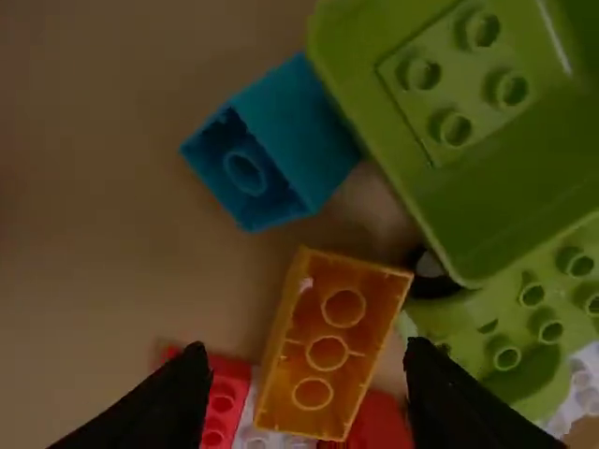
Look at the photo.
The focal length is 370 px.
> How far off is pixel (109, 85) from whoever took this picture in inches? Leave out the unit.
4.1
> Let me know the depth of pixel (177, 244). Measure in inches. Leave out the unit.
4.7
> Let me know the depth of pixel (245, 31). Measure in inches. Leave out the unit.
4.0
> Along the viewing direction, how far away is the orange block at pixel (328, 352) in inches? Leave out the unit.
4.5
> Taking pixel (209, 388) as the reference, how far behind it is pixel (79, 423) in depth in inches? Leave out the unit.
1.8
> Along the viewing direction, how far away is pixel (93, 29) in inches? Leave out the unit.
3.9
> Straight-line distance, pixel (79, 423) to the orange block at pixel (328, 352) in inches? Leave out the unit.
4.1
> Tell me the distance from the viewpoint to pixel (370, 182). Measure in inches. Leave out the unit.
4.6
